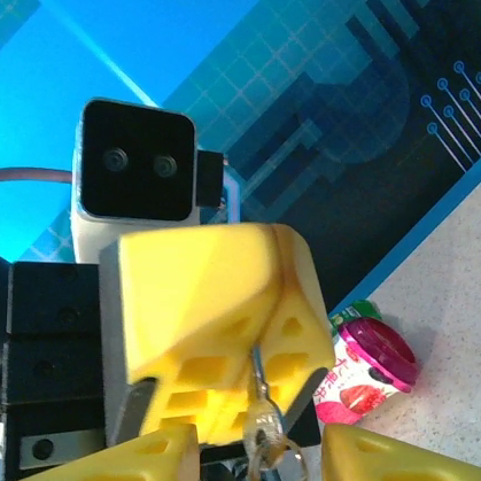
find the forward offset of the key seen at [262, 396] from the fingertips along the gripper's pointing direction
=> 0.006 m
